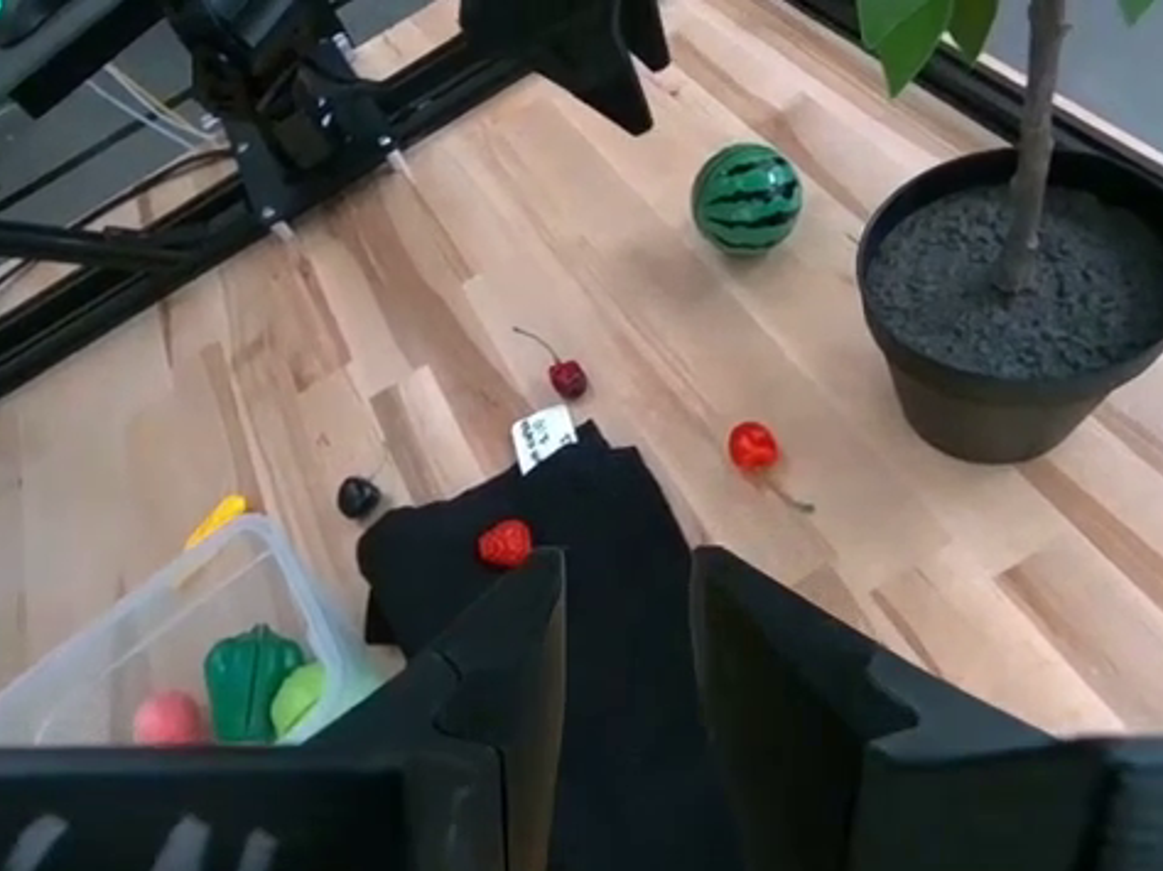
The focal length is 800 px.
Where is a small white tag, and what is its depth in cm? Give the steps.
Position in the image: (543, 430)
Edge pixels: (516, 449), (572, 424)
Span in the image = √((572 - 516)² + (449 - 424)²) = 61 px
Actual span ≈ 3.5 cm
Depth = focal length · actual span / span in the image = 800 · 3.5 / 61 = 45.9 cm
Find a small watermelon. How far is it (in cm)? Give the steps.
Position in the image: (747, 195)
Edge pixels: (693, 199), (801, 199)
Span in the image = 801 - 693 = 108 px
Actual span ≈ 6.0 cm
Depth = focal length · actual span / span in the image = 800 · 6.0 / 108 = 44.4 cm
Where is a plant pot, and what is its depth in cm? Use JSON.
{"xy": [992, 415], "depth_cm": 32.1}
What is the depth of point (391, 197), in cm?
62.3
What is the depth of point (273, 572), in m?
0.424
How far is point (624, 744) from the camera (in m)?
0.344
